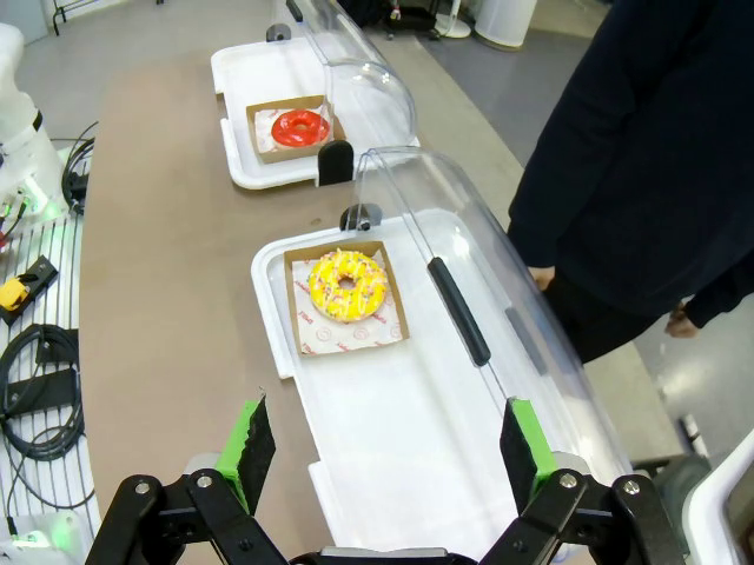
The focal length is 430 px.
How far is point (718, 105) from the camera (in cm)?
28.2
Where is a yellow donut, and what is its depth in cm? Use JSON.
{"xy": [344, 305], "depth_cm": 49.6}
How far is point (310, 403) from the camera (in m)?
0.447
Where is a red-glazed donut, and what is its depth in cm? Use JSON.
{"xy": [299, 128], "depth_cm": 64.2}
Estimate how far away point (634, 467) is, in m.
1.272
